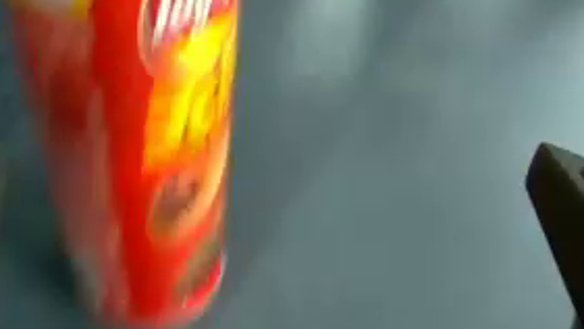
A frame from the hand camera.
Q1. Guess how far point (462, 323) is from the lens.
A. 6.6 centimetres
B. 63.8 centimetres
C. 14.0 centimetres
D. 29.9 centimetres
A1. D

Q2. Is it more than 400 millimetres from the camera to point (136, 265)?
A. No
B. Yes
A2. A

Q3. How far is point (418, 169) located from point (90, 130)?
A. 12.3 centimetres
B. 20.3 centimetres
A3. B

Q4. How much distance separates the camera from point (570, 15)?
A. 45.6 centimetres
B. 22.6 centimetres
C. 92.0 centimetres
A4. A

